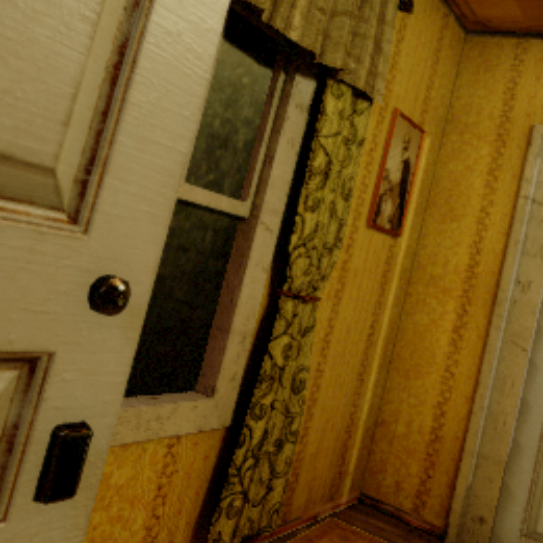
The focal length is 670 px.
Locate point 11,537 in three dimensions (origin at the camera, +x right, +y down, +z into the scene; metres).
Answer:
(-0.32, 0.33, 0.92)

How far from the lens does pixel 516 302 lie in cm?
363

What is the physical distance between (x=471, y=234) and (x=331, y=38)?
5.79ft

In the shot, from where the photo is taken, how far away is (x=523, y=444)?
11.8 ft

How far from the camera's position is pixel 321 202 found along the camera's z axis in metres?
2.73

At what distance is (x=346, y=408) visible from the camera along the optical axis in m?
3.66

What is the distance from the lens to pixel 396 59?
3265 millimetres

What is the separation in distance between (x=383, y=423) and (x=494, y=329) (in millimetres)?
876

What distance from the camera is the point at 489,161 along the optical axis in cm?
378

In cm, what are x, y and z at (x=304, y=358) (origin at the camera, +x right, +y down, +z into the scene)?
(16, 36, 295)

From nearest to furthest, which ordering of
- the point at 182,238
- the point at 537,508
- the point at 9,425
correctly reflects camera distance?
the point at 9,425
the point at 182,238
the point at 537,508

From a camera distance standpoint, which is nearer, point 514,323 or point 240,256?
point 240,256

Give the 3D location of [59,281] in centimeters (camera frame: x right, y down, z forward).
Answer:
(-26, 1, 87)

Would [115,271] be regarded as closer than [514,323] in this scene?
Yes

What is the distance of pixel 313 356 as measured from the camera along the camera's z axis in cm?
324

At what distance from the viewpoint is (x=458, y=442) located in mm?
3750

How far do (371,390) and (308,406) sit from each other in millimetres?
687

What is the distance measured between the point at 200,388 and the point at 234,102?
1114 mm

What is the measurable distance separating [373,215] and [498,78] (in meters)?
1.28

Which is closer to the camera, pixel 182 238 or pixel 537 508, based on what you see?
pixel 182 238

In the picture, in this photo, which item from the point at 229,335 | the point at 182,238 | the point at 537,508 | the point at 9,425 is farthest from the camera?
the point at 537,508

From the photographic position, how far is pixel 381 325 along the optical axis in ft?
12.5

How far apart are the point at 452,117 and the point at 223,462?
7.91 feet
